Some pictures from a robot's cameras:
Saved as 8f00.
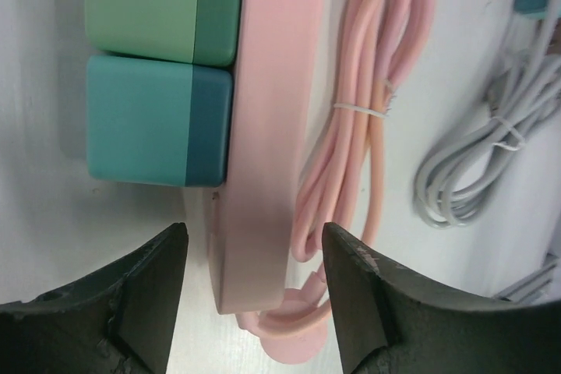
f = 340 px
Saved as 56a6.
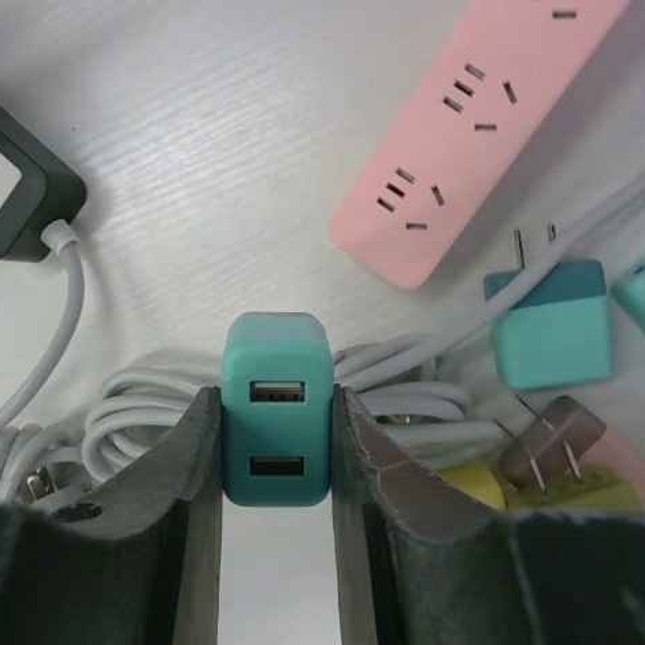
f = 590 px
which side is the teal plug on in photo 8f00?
left

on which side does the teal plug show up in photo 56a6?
right

